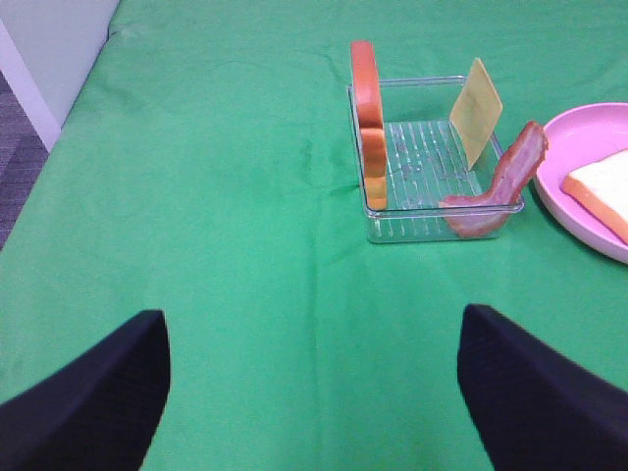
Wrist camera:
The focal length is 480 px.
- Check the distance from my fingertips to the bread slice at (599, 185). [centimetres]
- 42.0 cm.
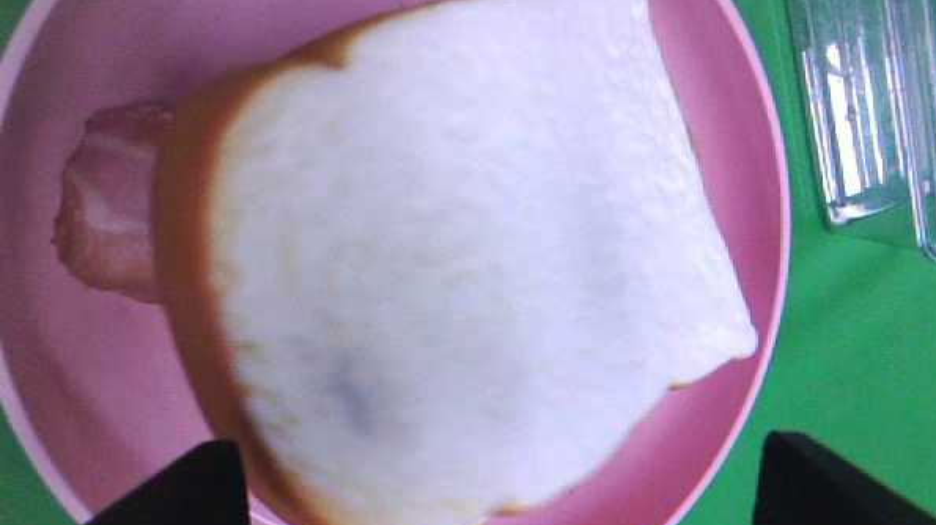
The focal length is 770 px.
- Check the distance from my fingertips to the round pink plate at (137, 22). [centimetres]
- 13.2 cm.
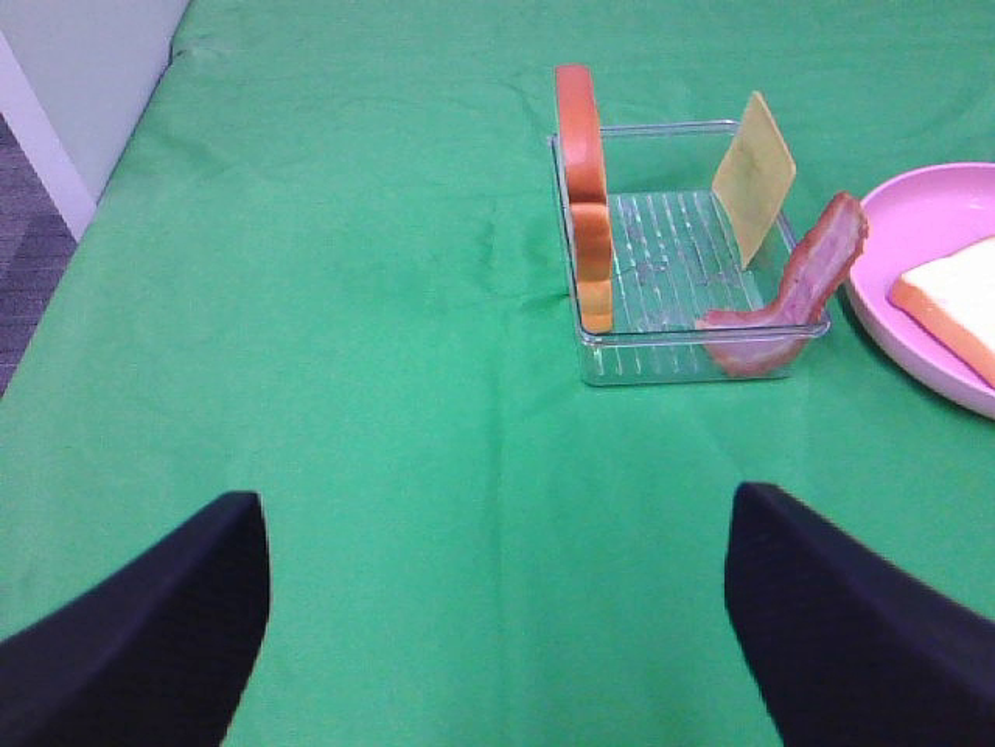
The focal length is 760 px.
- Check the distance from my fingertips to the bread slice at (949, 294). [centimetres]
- 42.0 cm.
